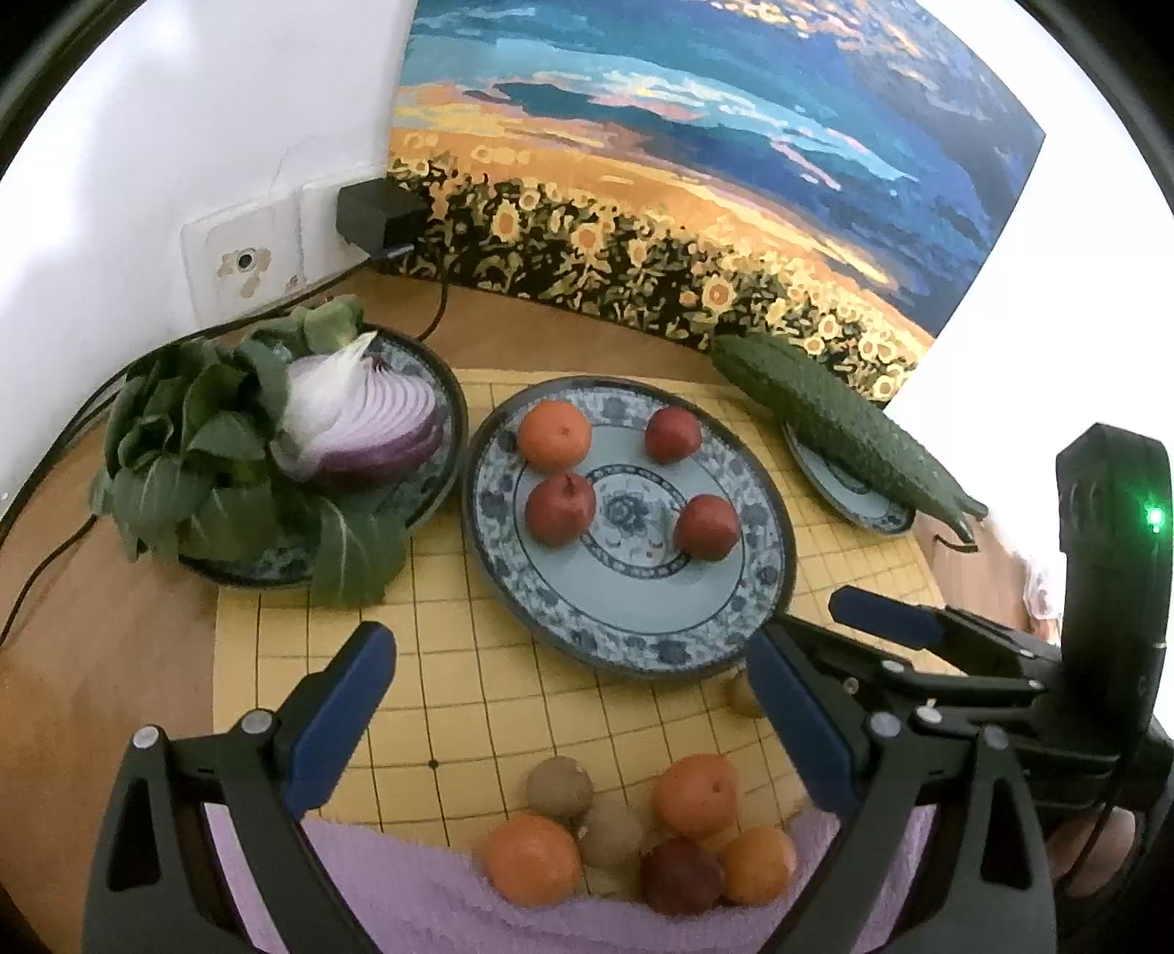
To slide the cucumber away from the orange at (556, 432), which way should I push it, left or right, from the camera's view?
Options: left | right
right

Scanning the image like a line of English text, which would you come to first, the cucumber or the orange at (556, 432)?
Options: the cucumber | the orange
the orange

